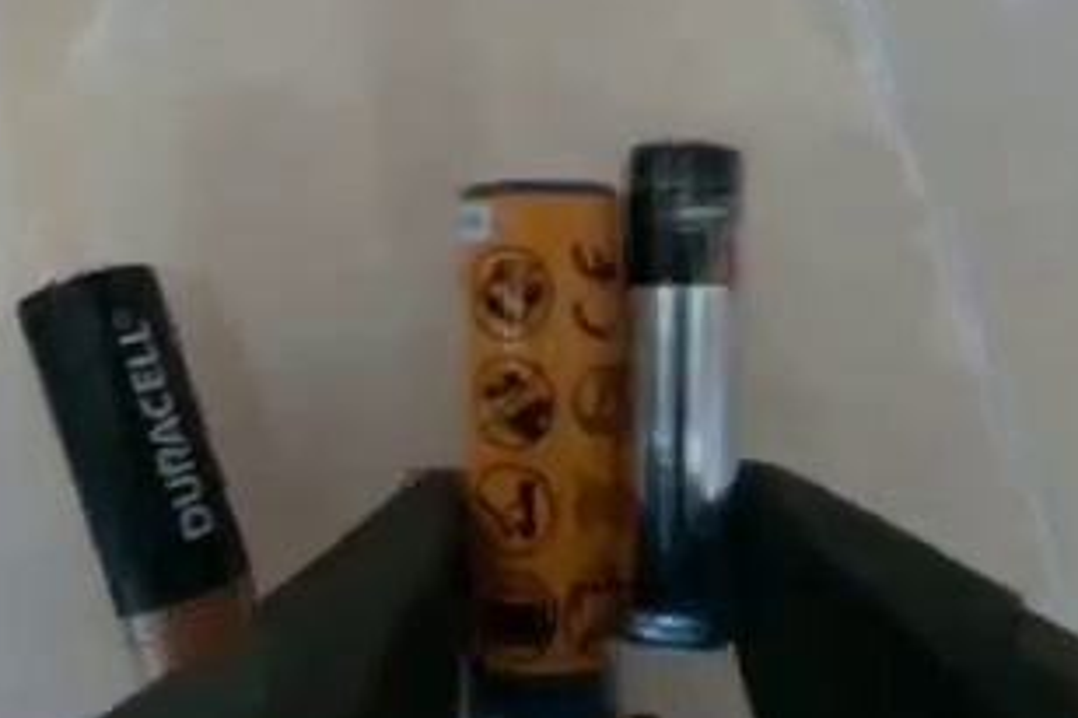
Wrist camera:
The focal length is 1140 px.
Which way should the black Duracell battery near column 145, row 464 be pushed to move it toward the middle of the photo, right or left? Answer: right
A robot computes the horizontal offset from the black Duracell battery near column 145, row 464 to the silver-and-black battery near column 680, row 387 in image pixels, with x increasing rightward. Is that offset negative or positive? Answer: positive
